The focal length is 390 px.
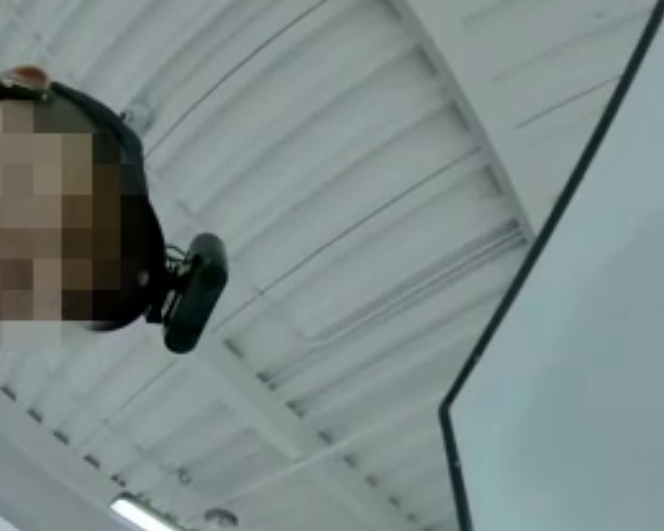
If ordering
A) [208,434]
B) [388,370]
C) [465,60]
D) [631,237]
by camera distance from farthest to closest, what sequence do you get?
[208,434] → [388,370] → [465,60] → [631,237]

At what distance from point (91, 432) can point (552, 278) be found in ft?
9.547

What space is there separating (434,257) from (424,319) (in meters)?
0.302

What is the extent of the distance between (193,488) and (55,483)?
3.797ft

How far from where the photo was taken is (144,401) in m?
2.128

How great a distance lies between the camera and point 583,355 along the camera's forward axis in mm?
246

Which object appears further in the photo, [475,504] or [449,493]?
[449,493]

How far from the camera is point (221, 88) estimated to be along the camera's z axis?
61.13 inches

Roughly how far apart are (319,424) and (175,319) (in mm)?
1945

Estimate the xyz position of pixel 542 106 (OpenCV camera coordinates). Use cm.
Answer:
(78.8, -66.7, 143.7)

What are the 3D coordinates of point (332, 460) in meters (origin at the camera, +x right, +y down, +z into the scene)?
(-0.017, 1.136, 2.081)

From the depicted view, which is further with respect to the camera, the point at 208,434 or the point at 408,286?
the point at 208,434

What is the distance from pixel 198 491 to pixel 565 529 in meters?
2.859

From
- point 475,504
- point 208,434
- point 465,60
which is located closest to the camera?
point 475,504

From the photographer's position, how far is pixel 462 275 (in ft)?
5.565

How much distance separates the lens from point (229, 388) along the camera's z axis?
181.5 cm

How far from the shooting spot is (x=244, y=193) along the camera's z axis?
1684 millimetres

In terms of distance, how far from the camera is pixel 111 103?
5.239 ft

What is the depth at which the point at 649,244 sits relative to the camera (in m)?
0.222

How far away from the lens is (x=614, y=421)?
188 millimetres

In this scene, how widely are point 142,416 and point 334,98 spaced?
203.7cm

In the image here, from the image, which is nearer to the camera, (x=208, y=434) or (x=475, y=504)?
(x=475, y=504)

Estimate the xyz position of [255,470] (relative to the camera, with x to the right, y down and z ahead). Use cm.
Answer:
(-53.4, 129.6, 225.3)
